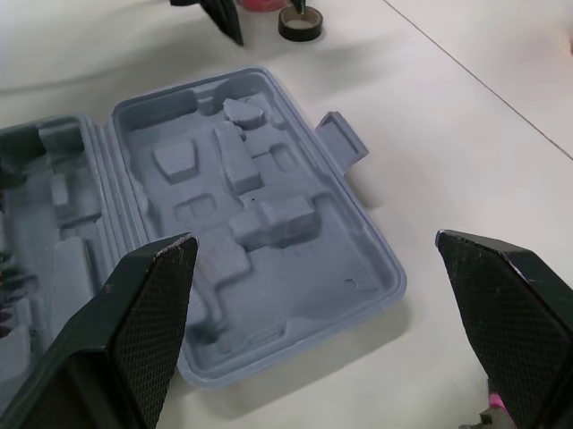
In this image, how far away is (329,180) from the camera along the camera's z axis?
0.719 ft

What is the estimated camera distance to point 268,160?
0.236 m

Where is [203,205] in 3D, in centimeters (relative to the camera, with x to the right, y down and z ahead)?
(-5.2, -0.6, 21.8)

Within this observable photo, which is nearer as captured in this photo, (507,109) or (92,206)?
(92,206)

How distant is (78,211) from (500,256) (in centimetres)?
22.0

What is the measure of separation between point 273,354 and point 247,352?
0.013m

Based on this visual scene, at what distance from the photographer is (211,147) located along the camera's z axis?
24.2 centimetres

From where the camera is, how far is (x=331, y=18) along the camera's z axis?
1.125 ft

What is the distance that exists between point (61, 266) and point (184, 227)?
67 millimetres

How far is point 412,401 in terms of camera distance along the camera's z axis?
168 mm

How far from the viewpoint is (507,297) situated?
7.1cm

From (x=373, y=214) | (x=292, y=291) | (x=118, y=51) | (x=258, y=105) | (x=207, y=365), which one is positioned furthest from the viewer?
(x=118, y=51)

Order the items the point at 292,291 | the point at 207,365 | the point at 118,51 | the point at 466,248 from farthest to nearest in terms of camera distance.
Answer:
the point at 118,51 → the point at 292,291 → the point at 207,365 → the point at 466,248

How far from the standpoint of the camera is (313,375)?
172 mm

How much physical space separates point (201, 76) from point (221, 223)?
14.8 cm

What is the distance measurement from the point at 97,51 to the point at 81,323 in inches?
12.46

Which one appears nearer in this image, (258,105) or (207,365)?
(207,365)

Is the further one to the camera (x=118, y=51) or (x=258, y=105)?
(x=118, y=51)

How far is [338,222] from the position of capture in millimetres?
213

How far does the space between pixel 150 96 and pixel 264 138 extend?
0.086 metres

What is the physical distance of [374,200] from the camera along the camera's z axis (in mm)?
230

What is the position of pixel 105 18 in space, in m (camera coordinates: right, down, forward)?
(-0.169, -0.183, 0.324)

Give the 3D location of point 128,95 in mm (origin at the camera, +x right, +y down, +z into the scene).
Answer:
(-125, -94, 275)
